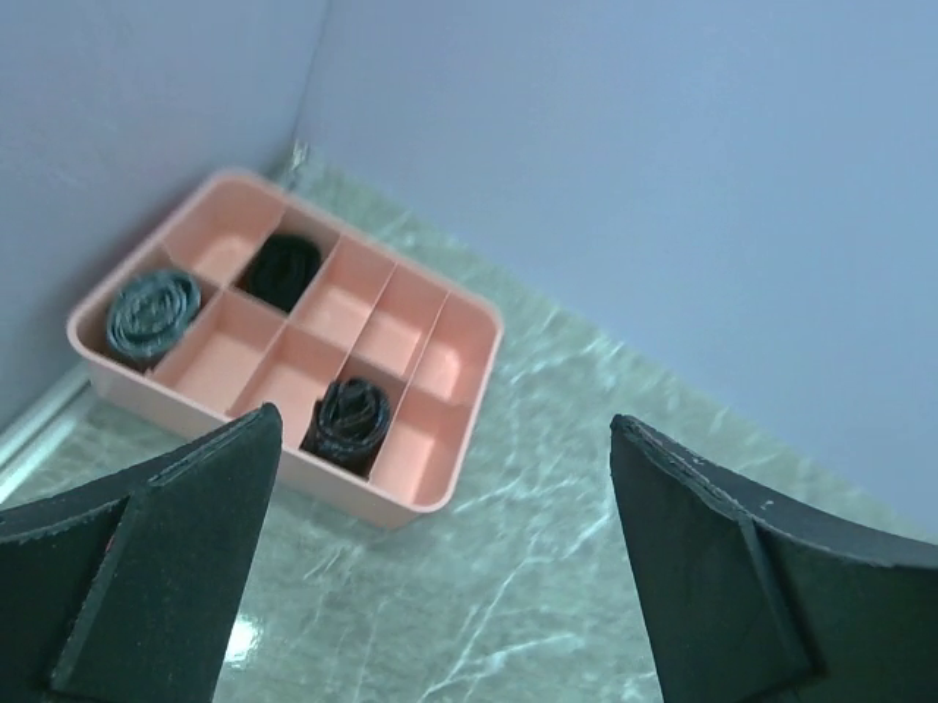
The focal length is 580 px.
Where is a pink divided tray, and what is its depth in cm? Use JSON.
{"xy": [375, 318], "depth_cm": 62.5}
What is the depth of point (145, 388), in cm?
41.1
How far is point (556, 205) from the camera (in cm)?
68.2
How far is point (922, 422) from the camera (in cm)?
72.9
